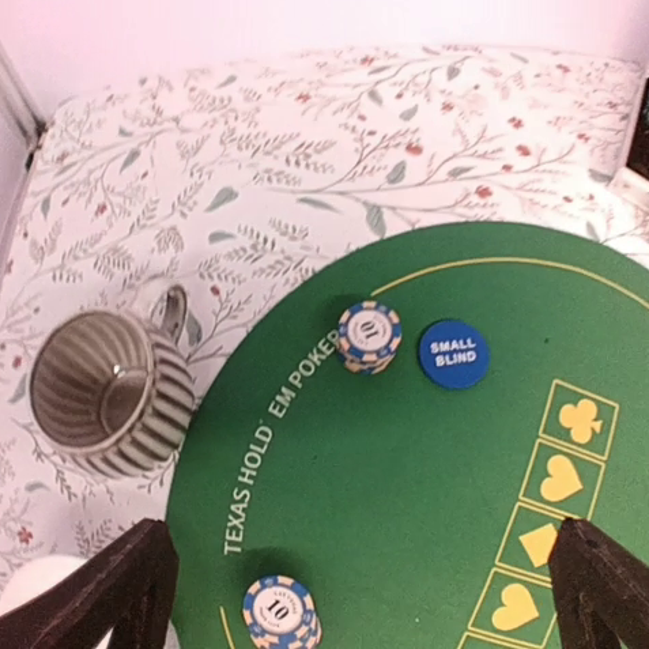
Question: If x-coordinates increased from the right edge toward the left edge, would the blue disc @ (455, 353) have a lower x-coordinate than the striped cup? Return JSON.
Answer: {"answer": "yes"}

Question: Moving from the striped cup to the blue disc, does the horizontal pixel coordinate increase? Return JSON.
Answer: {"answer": "yes"}

